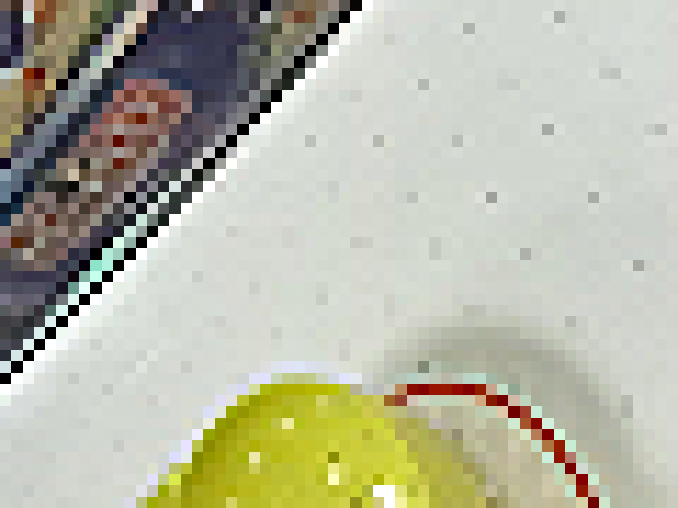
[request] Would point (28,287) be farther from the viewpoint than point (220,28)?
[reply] yes
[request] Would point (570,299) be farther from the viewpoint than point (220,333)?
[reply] no
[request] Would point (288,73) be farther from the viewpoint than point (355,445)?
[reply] yes
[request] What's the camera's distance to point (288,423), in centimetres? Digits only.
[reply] 29.7
